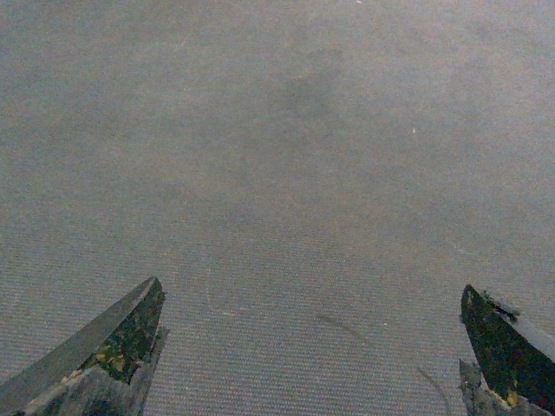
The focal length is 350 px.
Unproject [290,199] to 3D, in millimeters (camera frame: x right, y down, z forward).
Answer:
(5, -15, 305)

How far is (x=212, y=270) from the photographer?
0.255m

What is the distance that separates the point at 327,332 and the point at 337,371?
0.082 feet

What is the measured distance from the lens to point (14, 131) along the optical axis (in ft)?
1.144

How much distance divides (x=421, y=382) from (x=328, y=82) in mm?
359

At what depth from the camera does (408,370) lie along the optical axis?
0.707ft

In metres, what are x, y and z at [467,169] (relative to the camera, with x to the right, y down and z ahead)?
(0.183, -0.048, 0.349)

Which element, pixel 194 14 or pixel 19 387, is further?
pixel 194 14

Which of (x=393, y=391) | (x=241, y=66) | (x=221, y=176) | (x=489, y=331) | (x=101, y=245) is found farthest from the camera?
(x=241, y=66)

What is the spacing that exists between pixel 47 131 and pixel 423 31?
22.25 inches

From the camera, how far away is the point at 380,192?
31.8 cm

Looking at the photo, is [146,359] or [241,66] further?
[241,66]

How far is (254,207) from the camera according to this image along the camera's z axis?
11.72 inches

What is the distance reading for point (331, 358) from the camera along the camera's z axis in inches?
8.61

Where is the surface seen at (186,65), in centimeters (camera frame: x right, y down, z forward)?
(-12.7, -19.6, 45.0)

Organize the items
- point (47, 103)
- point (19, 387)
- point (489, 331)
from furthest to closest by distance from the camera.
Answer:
1. point (47, 103)
2. point (489, 331)
3. point (19, 387)

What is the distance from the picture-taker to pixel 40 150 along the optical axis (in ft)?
1.090

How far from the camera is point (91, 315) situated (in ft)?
0.753

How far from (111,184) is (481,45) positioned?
22.91 inches

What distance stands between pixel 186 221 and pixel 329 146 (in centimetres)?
16.4

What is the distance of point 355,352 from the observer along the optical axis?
221mm

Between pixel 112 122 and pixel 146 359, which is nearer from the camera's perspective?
pixel 146 359

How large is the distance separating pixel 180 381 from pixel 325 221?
15.8 cm
